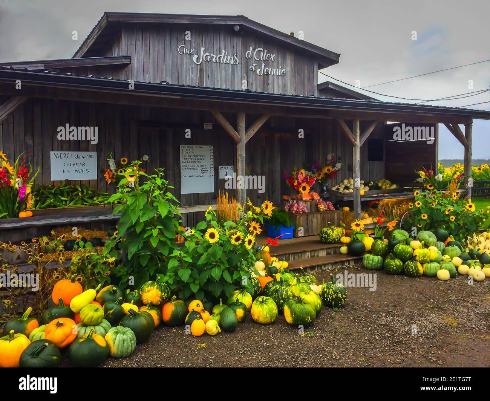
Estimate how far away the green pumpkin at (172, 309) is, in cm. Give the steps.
Opposite edges: (174, 295), (174, 326)
Physical span ≈ 35.1 cm
Span in pixels = 326 - 295 = 31 px
Focal length ≈ 390 px
Depth = focal length × physical span / span in pixels = 390 × 35.1 / 31 = 441.6 cm
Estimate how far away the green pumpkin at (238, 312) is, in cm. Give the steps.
Opposite edges: (232, 302), (243, 321)
Physical span ≈ 25.8 cm
Span in pixels = √((243 - 232)² + (321 - 302)²) = 22 px
Depth = focal length × physical span / span in pixels = 390 × 25.8 / 22 = 457.4 cm
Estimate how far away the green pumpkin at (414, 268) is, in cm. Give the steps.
Opposite edges: (403, 268), (422, 268)
Physical span ≈ 33.3 cm
Span in pixels = 422 - 403 = 19 px
Depth = focal length × physical span / span in pixels = 390 × 33.3 / 19 = 683.5 cm
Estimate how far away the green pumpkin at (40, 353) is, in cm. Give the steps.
Opposite edges: (20, 356), (61, 356)
Physical span ≈ 34.8 cm
Span in pixels = 61 - 20 = 41 px
Depth = focal length × physical span / span in pixels = 390 × 34.8 / 41 = 331.0 cm
